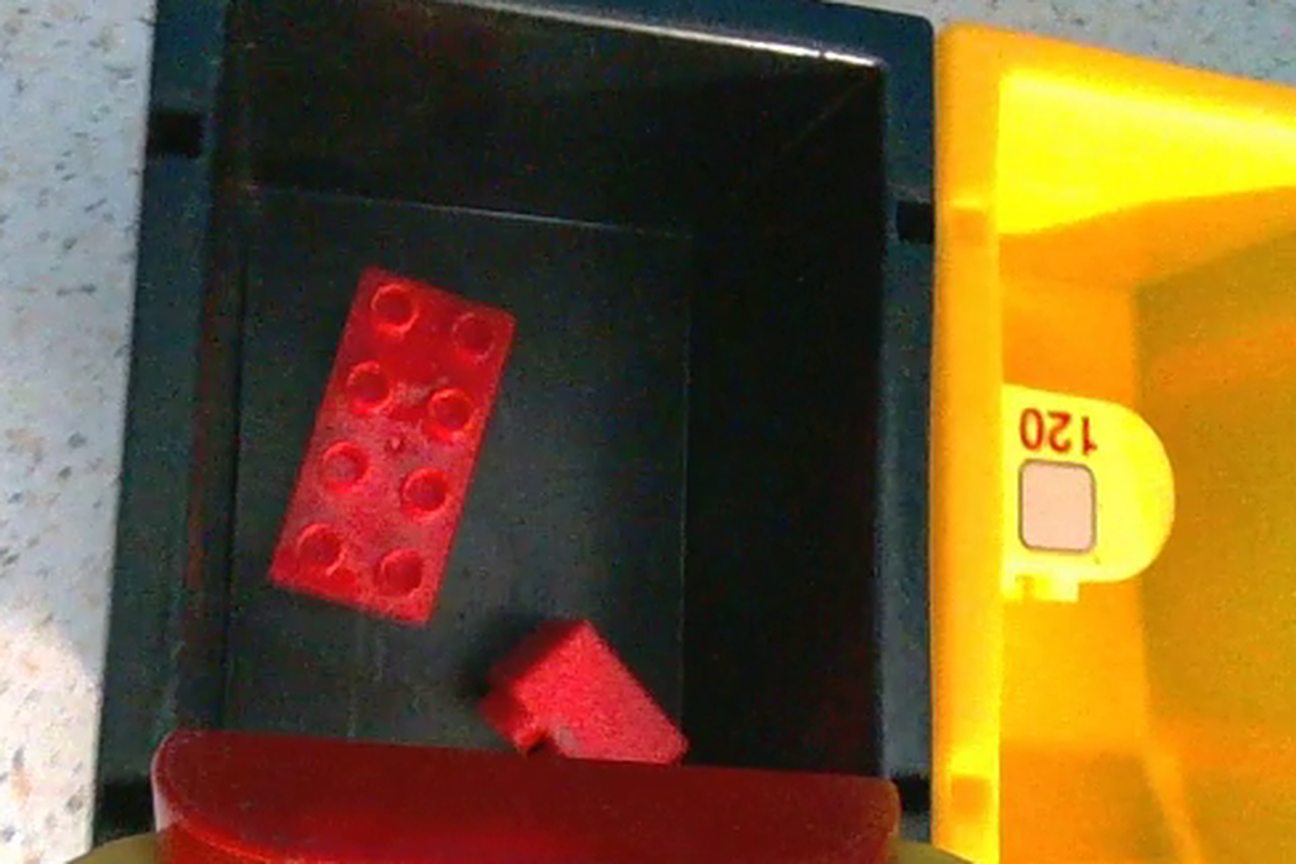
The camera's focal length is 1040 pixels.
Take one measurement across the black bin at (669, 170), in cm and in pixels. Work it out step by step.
Real span ≈ 11.6 cm
Opposite edges: (132, 367), (922, 428)
Apparent span = √((922 - 132)² + (428 - 367)²) = 792 px
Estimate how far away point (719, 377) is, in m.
0.217
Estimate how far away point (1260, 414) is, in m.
0.226
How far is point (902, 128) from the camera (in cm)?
16.2
